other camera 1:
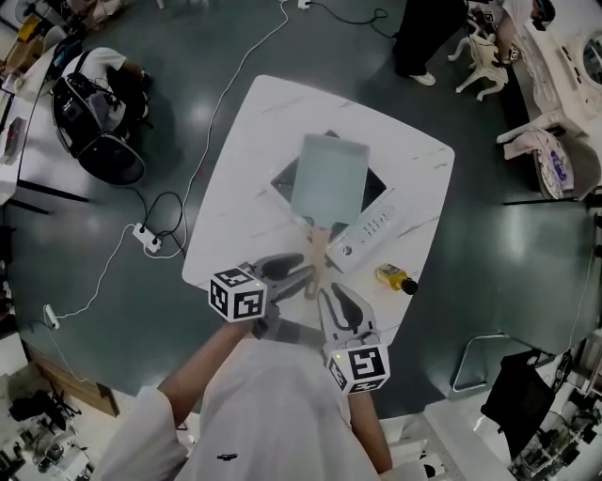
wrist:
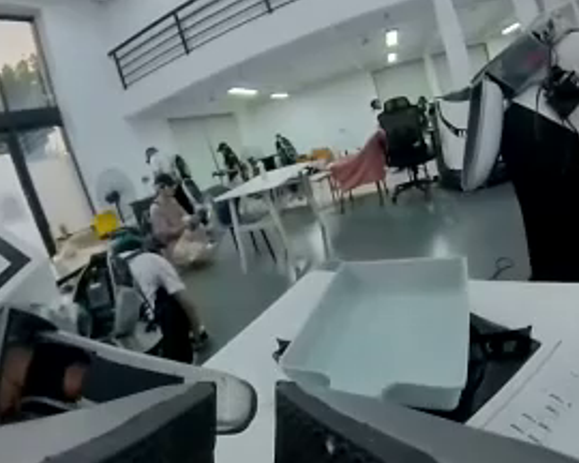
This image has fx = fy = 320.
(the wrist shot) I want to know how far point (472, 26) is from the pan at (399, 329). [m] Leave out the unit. 5.1
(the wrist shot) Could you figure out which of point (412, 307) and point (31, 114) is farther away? point (31, 114)
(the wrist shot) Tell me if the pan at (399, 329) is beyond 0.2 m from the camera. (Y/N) Y
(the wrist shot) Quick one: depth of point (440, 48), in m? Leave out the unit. 4.8
